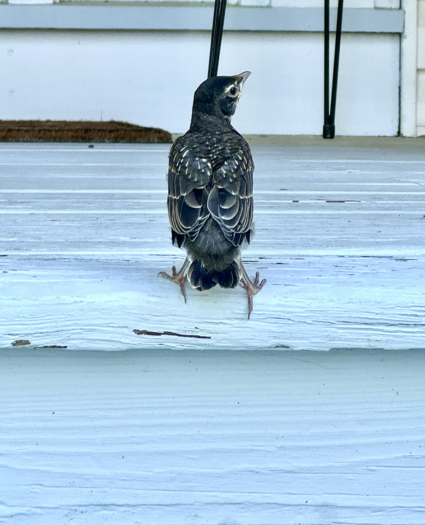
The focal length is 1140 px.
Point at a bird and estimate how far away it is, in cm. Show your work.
Pixel: (212, 192)
Edge pixels: (212, 77), (212, 287)
Size in pixels = 287 - 77 = 210 px
Actual size: about 15.0 cm
Depth = focal length * actual size / size in pixels = 1140 * 15.0 / 210 = 81.4 cm
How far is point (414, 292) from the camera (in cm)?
77.2
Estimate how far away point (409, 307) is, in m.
0.767
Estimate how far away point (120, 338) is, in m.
0.759
